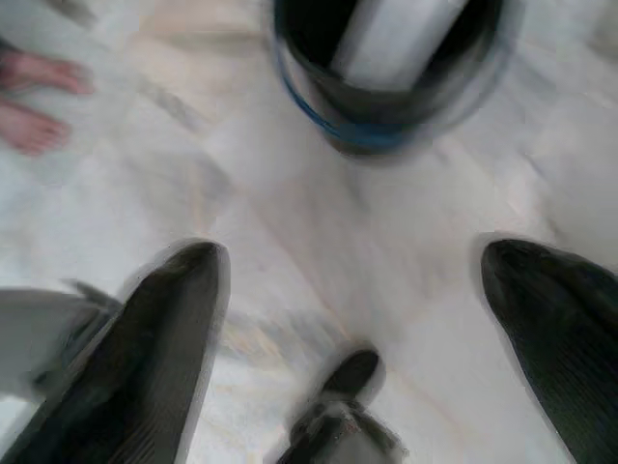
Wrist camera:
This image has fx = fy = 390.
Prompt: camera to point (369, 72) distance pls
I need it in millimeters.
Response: 627 millimeters

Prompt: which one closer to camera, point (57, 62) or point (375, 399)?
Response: point (375, 399)

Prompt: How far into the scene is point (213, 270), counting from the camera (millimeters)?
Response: 92 millimeters

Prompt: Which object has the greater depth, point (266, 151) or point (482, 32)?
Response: point (266, 151)

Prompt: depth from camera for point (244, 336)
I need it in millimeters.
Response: 686 millimeters

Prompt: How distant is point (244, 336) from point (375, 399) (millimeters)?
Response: 245 millimeters

